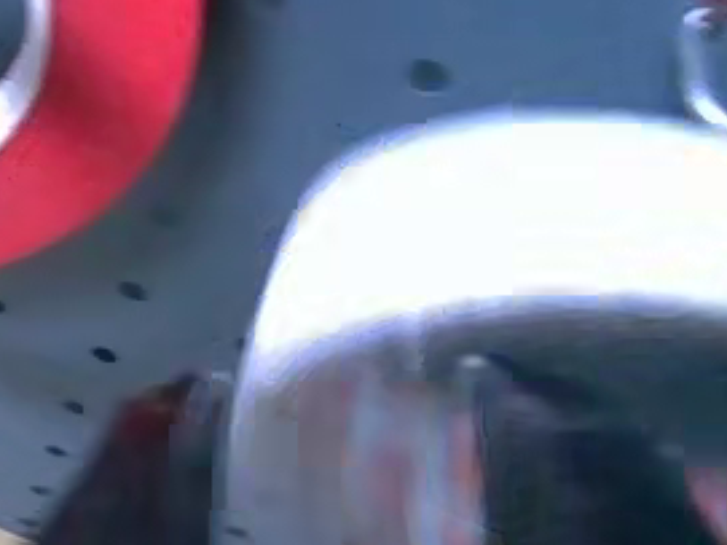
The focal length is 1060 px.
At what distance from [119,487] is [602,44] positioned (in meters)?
0.083

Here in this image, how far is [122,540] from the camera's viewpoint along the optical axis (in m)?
0.071

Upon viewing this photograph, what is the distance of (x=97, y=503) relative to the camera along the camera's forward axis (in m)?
0.074

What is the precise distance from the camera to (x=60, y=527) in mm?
73

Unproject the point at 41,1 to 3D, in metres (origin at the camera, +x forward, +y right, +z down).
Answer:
(0.121, -0.037, -0.031)

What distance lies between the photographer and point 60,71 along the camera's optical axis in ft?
0.421

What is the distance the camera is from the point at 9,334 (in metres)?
0.208

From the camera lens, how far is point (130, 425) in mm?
84

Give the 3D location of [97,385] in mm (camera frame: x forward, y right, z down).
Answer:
(215, -55, 23)

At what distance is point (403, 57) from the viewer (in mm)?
138

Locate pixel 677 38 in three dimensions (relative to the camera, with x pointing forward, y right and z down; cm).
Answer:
(12.8, 3.6, -2.7)

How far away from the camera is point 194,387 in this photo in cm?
9.1

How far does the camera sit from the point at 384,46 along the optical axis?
0.138 m
